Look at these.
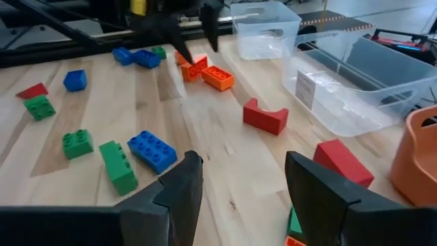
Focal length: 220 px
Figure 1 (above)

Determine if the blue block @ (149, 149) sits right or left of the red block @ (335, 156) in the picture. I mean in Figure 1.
left

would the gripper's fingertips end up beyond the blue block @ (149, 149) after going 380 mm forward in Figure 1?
yes

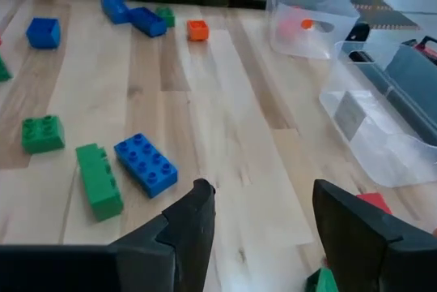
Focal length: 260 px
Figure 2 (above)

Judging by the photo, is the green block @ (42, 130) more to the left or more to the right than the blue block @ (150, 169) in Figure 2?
left

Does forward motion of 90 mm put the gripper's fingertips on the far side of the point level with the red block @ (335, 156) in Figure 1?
no

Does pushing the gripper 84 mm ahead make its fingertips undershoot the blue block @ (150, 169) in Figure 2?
yes

